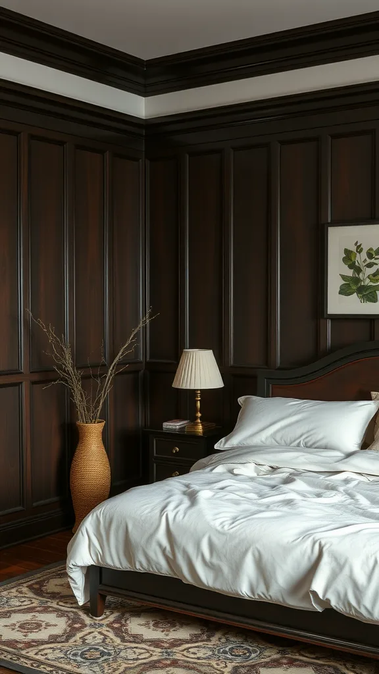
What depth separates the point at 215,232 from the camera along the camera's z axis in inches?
213

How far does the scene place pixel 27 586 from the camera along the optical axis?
393 centimetres

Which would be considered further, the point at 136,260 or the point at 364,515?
the point at 136,260

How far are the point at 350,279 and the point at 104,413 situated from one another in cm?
194

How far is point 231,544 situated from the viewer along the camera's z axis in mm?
3045

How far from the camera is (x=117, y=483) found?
18.2 ft

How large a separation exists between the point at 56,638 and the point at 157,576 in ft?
1.62

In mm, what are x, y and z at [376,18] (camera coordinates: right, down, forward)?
(1077, -1830, 4430)

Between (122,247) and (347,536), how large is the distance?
321 cm

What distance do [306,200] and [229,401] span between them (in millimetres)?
1463

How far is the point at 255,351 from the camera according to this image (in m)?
5.24

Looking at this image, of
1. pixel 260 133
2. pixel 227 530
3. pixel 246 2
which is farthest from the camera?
pixel 260 133

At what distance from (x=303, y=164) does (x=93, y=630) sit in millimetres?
3131

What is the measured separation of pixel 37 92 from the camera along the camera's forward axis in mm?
4680

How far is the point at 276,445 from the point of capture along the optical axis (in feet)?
14.2

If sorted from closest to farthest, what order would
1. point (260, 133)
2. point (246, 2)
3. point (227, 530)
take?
1. point (227, 530)
2. point (246, 2)
3. point (260, 133)

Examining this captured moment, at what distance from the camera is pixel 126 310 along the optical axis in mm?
5598

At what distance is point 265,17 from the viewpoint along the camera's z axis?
14.8 feet

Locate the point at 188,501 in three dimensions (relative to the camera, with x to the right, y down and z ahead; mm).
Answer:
(-4, 725, 3400)

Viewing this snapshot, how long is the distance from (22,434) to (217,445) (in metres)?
1.22

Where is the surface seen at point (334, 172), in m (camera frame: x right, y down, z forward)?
(0.92, -1.04, 4.88)

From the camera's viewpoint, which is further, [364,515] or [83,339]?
[83,339]

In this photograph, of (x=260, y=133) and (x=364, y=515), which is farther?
(x=260, y=133)
